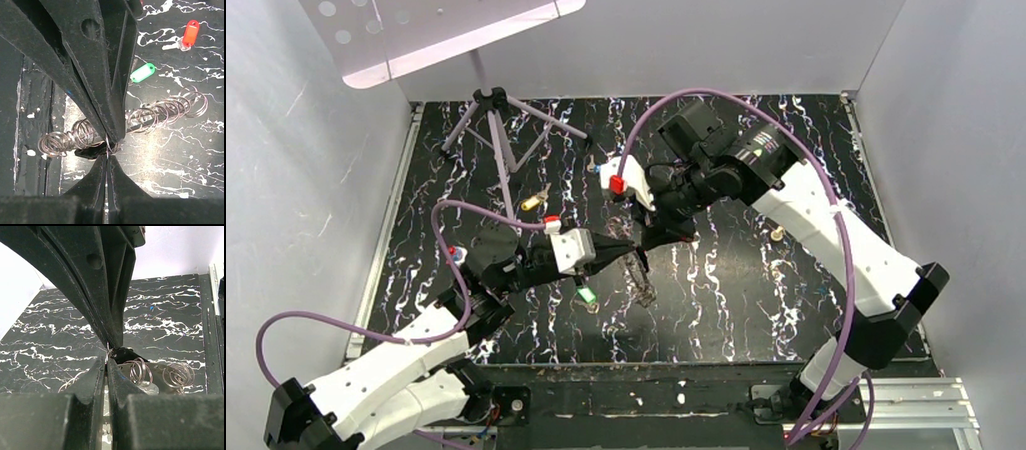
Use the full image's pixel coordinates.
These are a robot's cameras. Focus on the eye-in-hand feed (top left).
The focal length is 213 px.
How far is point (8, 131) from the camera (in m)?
0.434
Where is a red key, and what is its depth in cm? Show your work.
Position in the image: (189, 33)
Endpoints: (187, 46), (195, 20)
Size in the image = √((195 - 187)² + (46 - 20)²) = 27 px
Physical size ≈ 5.1 cm
Distance = focal length × physical size / size in the image = 213 × 5.1 / 27 = 40.2 cm
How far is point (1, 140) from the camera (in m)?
0.436
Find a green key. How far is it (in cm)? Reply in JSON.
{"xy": [143, 72], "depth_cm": 40.2}
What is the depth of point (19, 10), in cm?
8.1
